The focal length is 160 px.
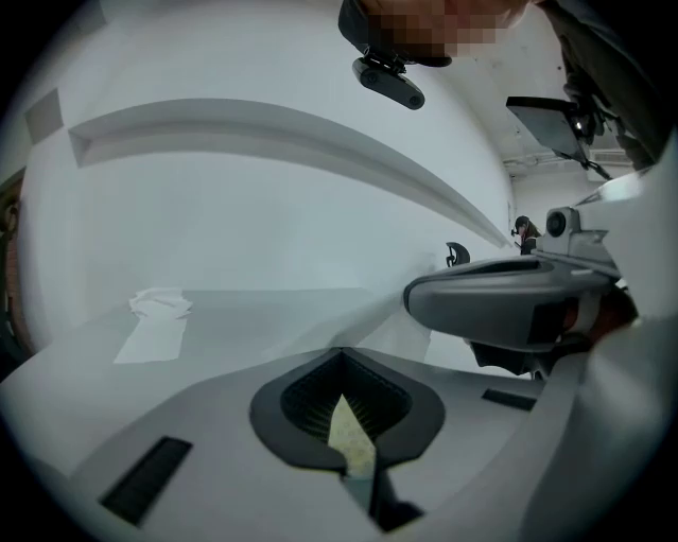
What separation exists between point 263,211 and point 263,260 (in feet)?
0.69

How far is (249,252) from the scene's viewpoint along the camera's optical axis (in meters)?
0.63

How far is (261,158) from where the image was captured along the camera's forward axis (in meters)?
0.58

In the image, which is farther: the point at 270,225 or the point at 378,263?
the point at 378,263

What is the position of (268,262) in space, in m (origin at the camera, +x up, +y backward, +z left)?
(0.038, -0.669, 0.308)

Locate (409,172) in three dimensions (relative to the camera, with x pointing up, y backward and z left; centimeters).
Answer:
(63.8, -88.6, -45.0)

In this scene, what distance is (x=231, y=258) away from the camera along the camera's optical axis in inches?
23.46

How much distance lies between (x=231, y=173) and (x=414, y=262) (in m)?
1.18

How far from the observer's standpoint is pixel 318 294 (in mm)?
696

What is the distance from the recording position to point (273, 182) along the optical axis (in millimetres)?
624

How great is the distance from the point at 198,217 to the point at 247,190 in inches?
9.17

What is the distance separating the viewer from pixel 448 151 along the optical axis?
929mm

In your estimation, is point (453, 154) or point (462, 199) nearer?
point (453, 154)

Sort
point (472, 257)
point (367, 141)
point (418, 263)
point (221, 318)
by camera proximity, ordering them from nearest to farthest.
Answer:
point (221, 318) < point (367, 141) < point (418, 263) < point (472, 257)

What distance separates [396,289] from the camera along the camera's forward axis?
1.02 metres

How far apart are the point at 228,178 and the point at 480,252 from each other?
8.490ft

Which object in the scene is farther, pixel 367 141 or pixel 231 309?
pixel 367 141

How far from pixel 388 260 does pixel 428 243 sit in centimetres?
43.2

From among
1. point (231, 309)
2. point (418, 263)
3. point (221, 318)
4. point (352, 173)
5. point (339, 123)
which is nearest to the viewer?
point (221, 318)

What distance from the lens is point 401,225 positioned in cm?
97.8

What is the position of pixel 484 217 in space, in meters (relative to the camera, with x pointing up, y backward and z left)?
(0.613, -1.407, -1.665)

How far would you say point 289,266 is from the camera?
71.1 cm

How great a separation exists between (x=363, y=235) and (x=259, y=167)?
613 millimetres
